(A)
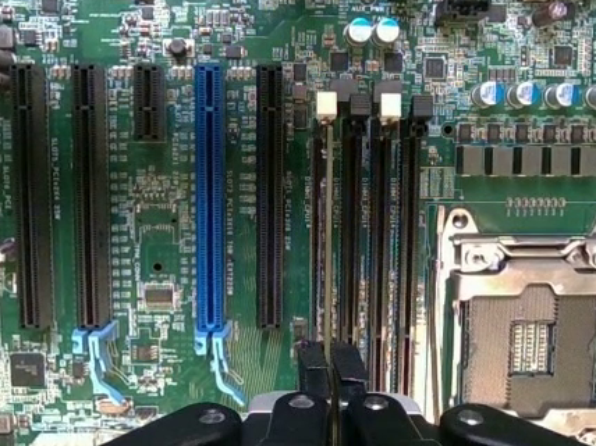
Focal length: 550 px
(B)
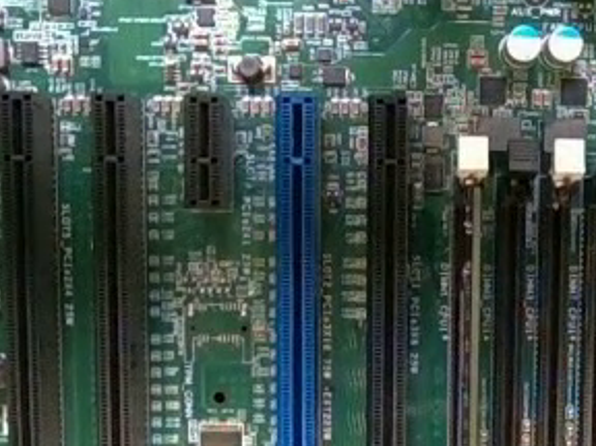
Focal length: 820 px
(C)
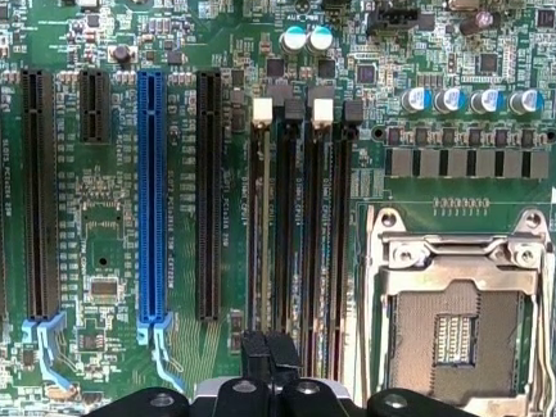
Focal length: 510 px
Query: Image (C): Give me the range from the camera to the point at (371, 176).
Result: 194 millimeters
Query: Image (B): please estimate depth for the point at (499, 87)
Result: 187 millimeters
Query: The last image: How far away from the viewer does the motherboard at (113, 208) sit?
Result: 184 millimeters
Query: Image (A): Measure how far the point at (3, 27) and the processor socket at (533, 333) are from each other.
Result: 216 millimeters
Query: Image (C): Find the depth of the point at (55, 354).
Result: 182 millimeters
